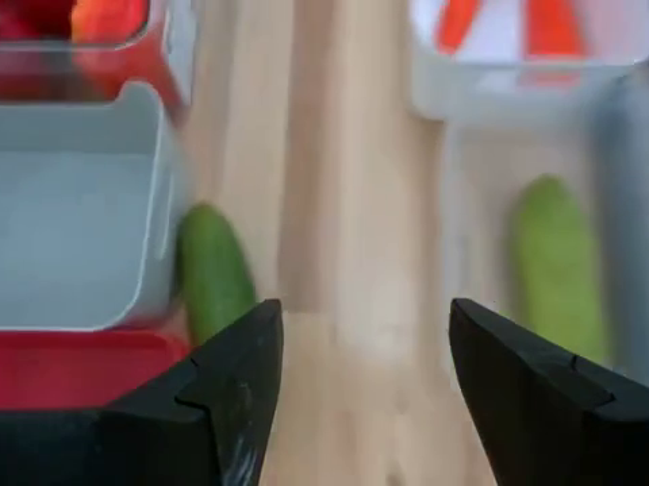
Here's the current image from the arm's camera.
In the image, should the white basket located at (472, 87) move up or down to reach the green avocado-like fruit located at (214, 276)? down
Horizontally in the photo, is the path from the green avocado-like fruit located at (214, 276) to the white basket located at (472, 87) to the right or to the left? right
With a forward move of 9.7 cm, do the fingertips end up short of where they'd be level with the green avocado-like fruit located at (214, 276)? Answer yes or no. yes
